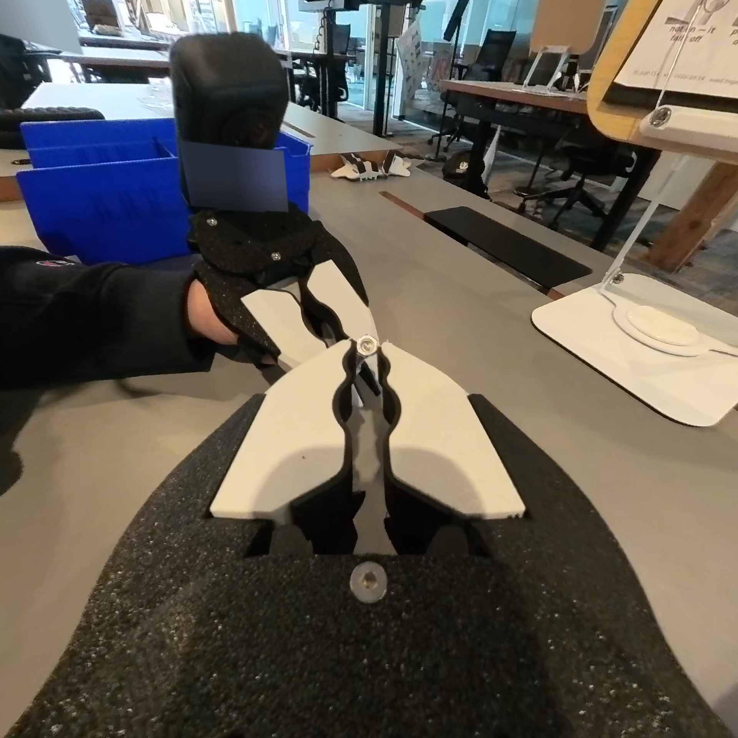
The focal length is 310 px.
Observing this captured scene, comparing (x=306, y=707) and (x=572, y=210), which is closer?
(x=306, y=707)

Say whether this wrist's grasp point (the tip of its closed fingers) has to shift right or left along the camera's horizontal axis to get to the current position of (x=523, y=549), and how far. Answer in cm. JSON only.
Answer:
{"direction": "right", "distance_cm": 2.8}

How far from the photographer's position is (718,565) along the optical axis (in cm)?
17.4

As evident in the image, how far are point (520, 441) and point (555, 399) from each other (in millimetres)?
209

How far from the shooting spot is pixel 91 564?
0.16m

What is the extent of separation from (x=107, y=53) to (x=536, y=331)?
3.35m

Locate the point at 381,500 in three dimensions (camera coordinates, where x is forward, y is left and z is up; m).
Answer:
(0.190, -0.008, -0.080)

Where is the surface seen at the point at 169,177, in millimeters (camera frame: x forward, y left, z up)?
(315, 203, 196)

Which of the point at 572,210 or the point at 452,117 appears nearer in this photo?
the point at 572,210

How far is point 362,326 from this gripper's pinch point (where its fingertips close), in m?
0.05

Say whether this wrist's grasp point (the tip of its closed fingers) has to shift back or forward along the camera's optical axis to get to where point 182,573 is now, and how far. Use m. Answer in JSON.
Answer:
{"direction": "back", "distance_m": 0.090}

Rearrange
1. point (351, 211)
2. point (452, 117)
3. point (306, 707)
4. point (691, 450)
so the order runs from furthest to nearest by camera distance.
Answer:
point (452, 117), point (351, 211), point (691, 450), point (306, 707)

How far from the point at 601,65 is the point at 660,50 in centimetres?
4.1

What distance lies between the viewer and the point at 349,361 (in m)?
0.11

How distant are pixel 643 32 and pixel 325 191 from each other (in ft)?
1.46

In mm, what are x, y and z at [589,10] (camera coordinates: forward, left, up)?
(1228, -873, 1422)

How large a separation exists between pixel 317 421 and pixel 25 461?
0.23 m

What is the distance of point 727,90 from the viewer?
22.0cm

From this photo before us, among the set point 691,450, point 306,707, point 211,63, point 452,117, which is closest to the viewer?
point 306,707

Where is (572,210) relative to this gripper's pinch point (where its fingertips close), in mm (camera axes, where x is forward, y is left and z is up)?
(2433, -1690, 1312)

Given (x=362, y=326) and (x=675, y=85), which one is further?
(x=675, y=85)

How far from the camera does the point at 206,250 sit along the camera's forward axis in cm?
17.6

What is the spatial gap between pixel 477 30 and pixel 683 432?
5.46 m

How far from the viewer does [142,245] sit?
13.63 inches

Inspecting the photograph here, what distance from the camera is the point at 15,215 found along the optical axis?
16.83 inches

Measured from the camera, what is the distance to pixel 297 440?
0.257ft

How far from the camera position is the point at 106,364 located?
0.24 metres
